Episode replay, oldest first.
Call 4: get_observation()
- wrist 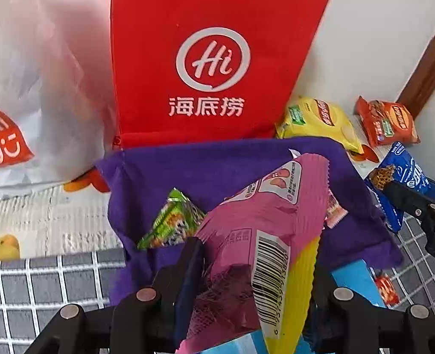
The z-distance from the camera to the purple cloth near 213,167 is 36.6 cm.
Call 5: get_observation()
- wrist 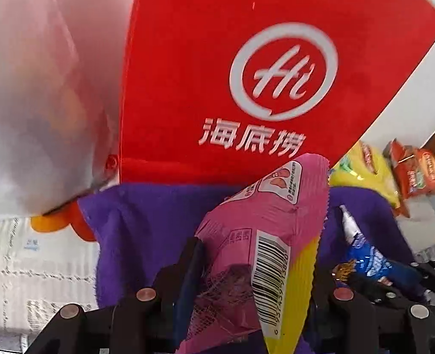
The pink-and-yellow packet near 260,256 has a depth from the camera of 9.2 cm.
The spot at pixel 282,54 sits 16.2 cm from the camera.
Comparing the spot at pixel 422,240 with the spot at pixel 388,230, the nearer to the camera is the spot at pixel 388,230.
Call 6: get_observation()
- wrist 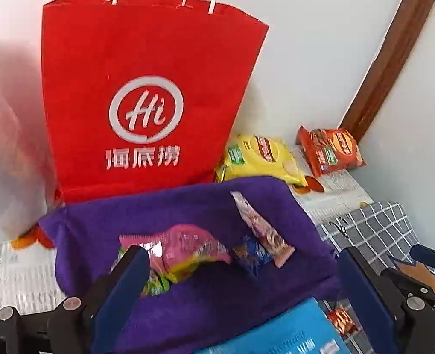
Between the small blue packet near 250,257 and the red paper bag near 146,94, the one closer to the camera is the red paper bag.
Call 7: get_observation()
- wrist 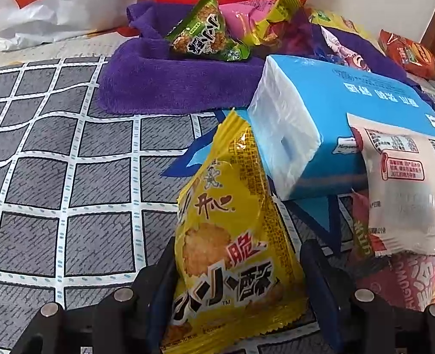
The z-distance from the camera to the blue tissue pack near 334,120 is 12.0 cm.
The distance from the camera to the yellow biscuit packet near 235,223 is 9.0 cm.
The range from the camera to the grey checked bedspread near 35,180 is 13.2 cm.
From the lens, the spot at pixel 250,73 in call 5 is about 17.3 cm away.
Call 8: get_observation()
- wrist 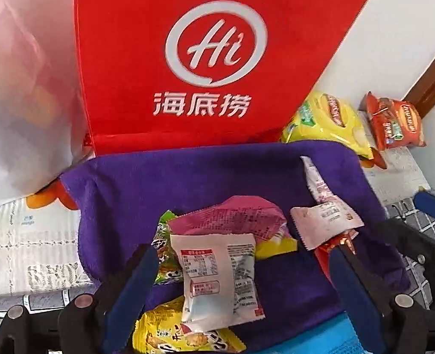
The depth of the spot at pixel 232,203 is 22.4 cm.
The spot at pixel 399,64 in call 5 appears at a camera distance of 16.7 cm.
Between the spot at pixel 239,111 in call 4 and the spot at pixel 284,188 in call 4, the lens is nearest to the spot at pixel 284,188 in call 4.
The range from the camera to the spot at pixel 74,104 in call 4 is 25.9 cm.
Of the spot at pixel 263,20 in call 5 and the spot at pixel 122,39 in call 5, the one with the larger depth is the spot at pixel 122,39 in call 5.
